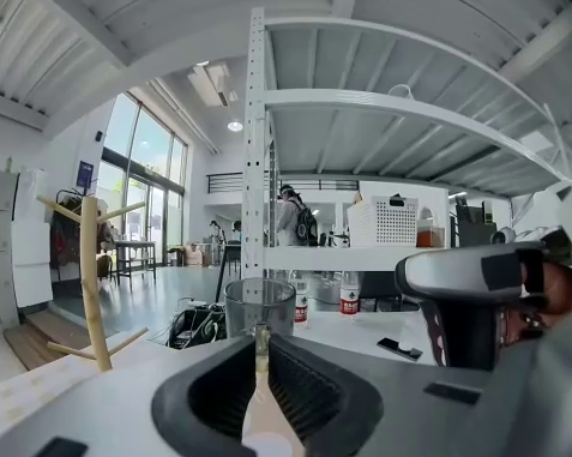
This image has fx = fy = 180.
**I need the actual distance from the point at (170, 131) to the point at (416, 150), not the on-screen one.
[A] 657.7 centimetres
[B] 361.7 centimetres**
[A] 657.7 centimetres

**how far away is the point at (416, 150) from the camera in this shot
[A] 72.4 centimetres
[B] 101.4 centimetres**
[A] 72.4 centimetres

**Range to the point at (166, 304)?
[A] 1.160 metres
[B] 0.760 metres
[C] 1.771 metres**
[C] 1.771 metres

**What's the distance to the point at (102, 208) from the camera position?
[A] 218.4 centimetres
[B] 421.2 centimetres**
[A] 218.4 centimetres

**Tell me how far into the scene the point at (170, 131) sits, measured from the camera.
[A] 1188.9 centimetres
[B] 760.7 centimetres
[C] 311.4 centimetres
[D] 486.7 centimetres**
[D] 486.7 centimetres

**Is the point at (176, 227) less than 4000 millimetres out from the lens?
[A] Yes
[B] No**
[B] No

